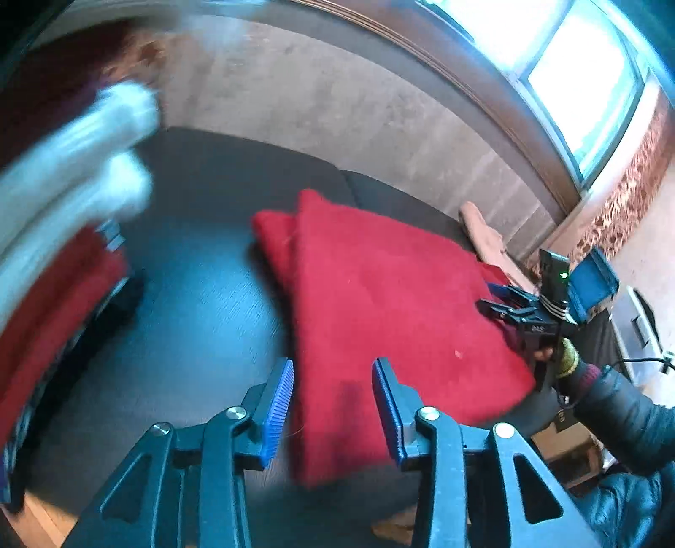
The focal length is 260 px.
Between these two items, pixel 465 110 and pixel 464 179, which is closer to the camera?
pixel 465 110

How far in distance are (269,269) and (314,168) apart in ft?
1.05

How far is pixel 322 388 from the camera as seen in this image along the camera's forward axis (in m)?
0.14

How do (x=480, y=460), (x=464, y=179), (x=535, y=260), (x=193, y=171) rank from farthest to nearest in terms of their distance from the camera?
1. (x=535, y=260)
2. (x=464, y=179)
3. (x=193, y=171)
4. (x=480, y=460)

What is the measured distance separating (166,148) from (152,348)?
1.210 feet

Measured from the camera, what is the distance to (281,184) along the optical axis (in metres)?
0.36

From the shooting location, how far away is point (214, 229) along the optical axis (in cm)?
24.3

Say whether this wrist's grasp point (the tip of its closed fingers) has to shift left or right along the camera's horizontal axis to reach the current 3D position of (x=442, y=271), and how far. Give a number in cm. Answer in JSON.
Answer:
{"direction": "right", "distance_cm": 12.4}

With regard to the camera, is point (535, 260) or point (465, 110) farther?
point (535, 260)

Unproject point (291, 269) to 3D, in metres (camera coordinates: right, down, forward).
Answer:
(-0.030, -0.017, 0.194)

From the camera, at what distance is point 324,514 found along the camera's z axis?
11.5 cm

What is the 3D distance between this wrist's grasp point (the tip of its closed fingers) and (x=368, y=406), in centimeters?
4.5

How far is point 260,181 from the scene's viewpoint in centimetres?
34.6

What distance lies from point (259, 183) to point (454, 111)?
50.2 centimetres

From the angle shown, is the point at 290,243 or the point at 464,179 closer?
the point at 290,243

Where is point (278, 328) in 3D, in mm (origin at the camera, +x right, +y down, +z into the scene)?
(-41, 28, 198)

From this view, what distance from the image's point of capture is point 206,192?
11.02 inches

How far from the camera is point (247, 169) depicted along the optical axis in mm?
357

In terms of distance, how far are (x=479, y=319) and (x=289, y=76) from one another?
549mm

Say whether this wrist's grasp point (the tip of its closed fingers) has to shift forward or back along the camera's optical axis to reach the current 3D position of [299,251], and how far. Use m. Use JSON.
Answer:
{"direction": "forward", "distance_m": 0.066}

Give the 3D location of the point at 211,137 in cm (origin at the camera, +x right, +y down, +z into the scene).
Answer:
(-23.0, -29.7, 39.6)

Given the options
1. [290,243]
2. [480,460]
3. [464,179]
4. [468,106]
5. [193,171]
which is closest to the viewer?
[480,460]

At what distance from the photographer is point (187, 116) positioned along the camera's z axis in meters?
0.41

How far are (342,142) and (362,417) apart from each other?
570mm

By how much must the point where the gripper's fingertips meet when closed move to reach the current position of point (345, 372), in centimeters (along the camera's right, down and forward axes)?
(0.9, 1.5, 2.4)

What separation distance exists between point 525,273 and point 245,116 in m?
1.02

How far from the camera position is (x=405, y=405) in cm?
8.5
